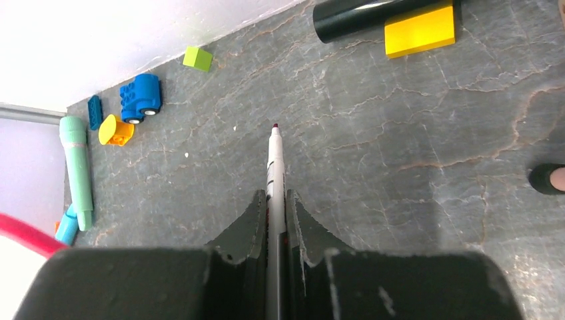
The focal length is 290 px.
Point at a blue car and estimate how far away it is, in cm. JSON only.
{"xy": [140, 93], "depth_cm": 42.4}
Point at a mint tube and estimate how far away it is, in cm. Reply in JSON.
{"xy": [71, 127], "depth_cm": 57.9}
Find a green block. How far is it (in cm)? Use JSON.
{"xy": [196, 60], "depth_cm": 36.8}
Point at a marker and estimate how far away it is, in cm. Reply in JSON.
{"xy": [275, 163], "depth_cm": 15.3}
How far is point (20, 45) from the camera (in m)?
0.402
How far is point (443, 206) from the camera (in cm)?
22.0
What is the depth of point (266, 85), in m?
0.327
